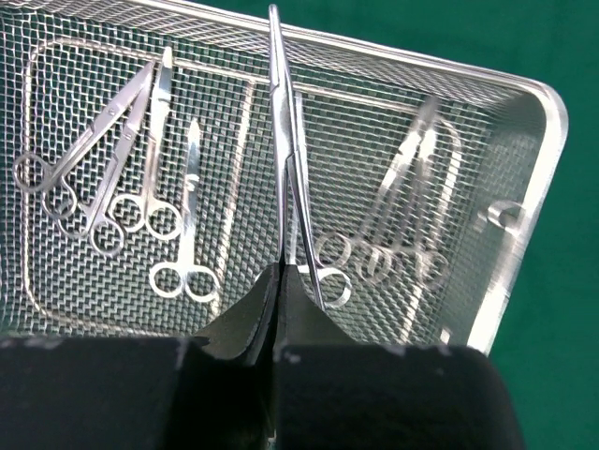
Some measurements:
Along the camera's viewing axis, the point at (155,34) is 23.8cm out.
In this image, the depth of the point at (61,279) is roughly 28.5cm.
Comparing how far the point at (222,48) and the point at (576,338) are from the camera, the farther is the point at (576,338).
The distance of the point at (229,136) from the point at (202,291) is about 12.0cm.
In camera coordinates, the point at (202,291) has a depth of 28.8cm.
